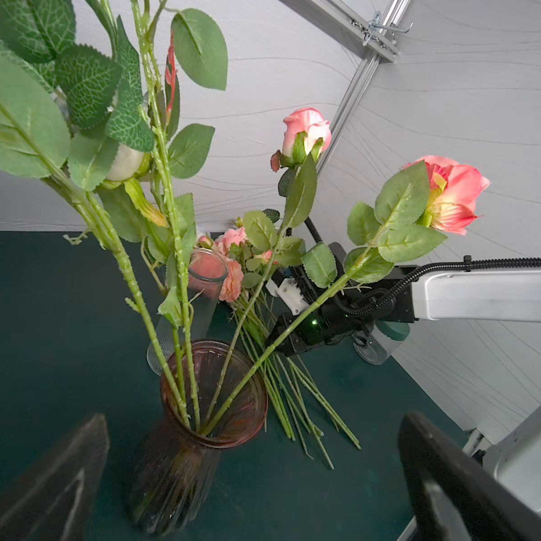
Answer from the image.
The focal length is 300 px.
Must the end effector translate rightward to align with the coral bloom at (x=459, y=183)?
Yes.
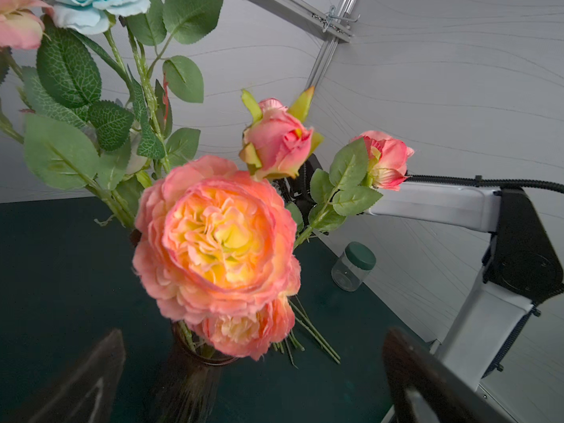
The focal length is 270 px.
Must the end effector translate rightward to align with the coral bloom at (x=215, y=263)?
No.
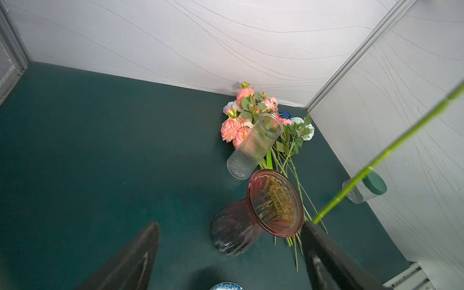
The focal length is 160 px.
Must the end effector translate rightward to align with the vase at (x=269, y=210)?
Yes.
